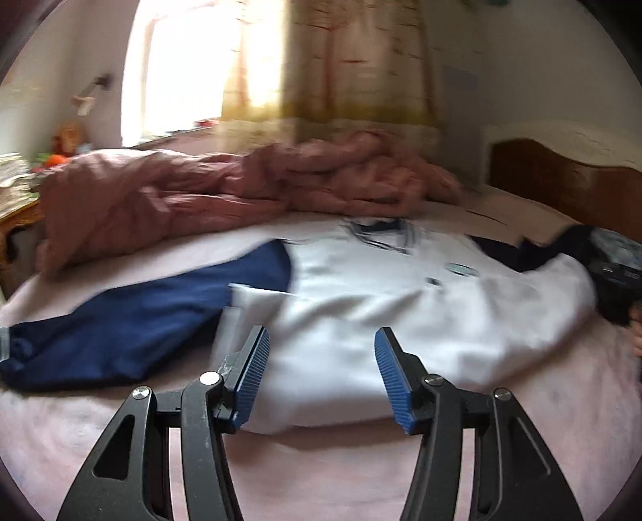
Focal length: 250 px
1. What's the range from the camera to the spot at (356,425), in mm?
158 mm.
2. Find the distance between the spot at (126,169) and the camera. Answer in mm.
417 mm.
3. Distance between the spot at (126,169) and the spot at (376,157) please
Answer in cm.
77.5 cm.
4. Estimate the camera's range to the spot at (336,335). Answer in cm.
21.9 cm.
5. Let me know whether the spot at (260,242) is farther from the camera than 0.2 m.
Yep.
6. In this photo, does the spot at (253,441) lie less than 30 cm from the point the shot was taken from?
Yep.
